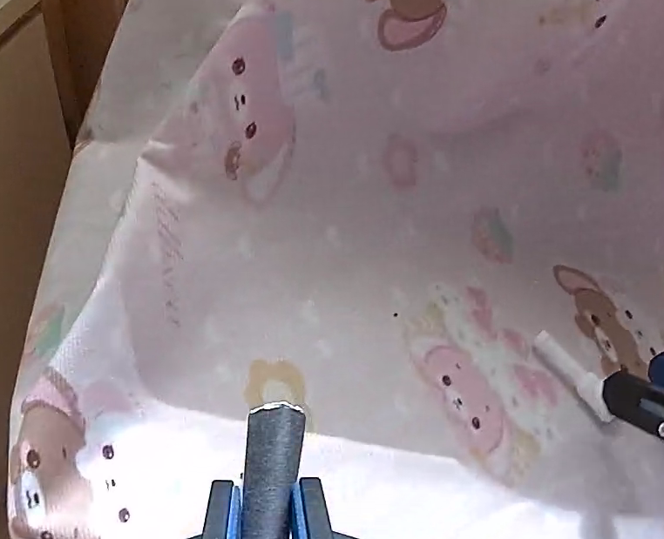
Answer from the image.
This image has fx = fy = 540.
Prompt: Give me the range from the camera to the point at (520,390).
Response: Approximately 222 mm.

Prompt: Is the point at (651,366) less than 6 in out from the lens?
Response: no

